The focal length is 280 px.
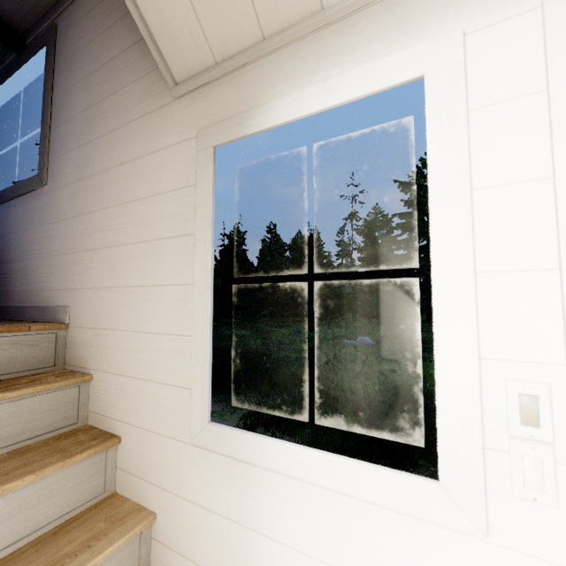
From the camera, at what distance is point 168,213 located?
1.32 meters

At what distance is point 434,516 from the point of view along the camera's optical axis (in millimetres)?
728

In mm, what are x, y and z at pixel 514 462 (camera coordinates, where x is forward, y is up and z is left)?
(670, -424, -547)

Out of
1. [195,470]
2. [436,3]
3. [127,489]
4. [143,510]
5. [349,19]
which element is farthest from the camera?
[127,489]

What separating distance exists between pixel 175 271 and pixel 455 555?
4.28 ft

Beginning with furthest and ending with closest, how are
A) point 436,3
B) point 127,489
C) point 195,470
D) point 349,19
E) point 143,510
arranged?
point 127,489
point 143,510
point 195,470
point 349,19
point 436,3

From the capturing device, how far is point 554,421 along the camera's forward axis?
0.65 metres

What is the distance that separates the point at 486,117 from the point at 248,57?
891 millimetres

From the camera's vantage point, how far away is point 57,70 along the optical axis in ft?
6.39

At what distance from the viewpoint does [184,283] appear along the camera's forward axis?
124 cm

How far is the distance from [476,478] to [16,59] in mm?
3793

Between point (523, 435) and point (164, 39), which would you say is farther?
point (164, 39)

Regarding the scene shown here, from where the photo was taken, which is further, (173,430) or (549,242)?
(173,430)

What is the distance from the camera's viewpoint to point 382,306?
49.1 metres

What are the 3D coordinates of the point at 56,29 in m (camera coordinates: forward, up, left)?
(2.00, 1.79, 1.60)

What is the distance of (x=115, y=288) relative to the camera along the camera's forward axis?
1474 mm

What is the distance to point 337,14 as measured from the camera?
950 millimetres

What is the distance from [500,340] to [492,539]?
480 mm

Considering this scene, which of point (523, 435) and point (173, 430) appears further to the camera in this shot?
point (173, 430)

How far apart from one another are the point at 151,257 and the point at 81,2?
191cm

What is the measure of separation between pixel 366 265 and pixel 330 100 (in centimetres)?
5356

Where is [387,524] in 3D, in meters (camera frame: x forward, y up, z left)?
(0.80, -0.68, -0.29)

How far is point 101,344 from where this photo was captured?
150 centimetres
